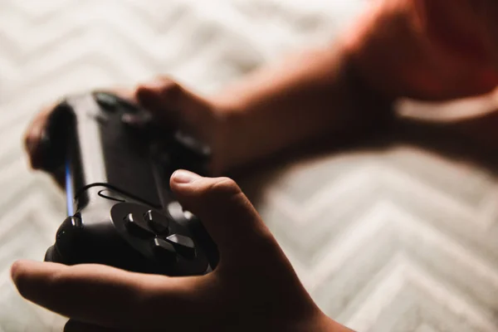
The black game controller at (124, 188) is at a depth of 34cm.
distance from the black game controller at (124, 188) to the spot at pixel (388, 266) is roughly 14cm
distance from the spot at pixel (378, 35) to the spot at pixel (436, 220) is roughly 12cm
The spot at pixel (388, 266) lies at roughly 39cm from the camera.
